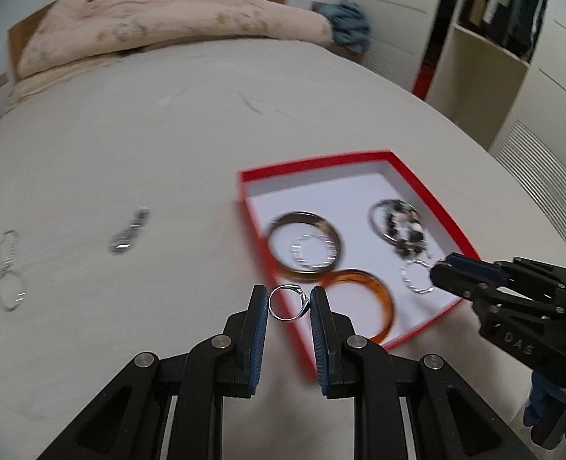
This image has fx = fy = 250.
**Question:** Please report how much more distance separates the camera from the blue cloth @ (x=346, y=24) than from the white bed sheet @ (x=118, y=153). (in cm) Format: JSON
**Answer:** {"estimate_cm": 81.0}

**Question:** what's the gap in depth from the watch @ (x=129, y=231) to the rolled beige quilt @ (x=159, y=26)
(in cm) Format: JSON
**Answer:** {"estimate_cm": 46.8}

**Question:** pixel (x=463, y=283) or the red jewelry box @ (x=316, y=164) nearer to camera
Format: JSON
**Answer:** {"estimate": "pixel (x=463, y=283)"}

**Question:** Pixel (x=363, y=160) and pixel (x=225, y=223): which of them is farther from the lens? Format: JSON
**Answer:** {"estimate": "pixel (x=363, y=160)"}

**Question:** In this picture, how far from the camera is pixel (x=137, y=320) in cm? Format: JSON
**Answer:** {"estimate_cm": 19.0}

